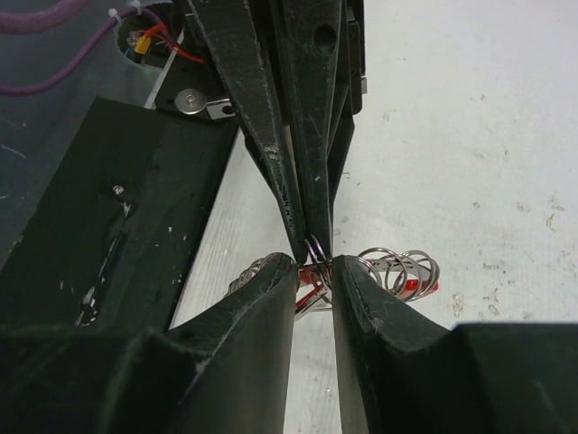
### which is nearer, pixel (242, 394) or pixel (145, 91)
pixel (242, 394)

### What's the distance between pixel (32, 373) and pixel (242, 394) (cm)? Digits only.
3.9

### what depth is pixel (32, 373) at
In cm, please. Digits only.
3.4

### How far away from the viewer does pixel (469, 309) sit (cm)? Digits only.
32.6

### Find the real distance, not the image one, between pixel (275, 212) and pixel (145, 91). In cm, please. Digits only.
17.9

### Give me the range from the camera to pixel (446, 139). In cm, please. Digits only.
39.5

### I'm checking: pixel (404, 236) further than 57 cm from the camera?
No.

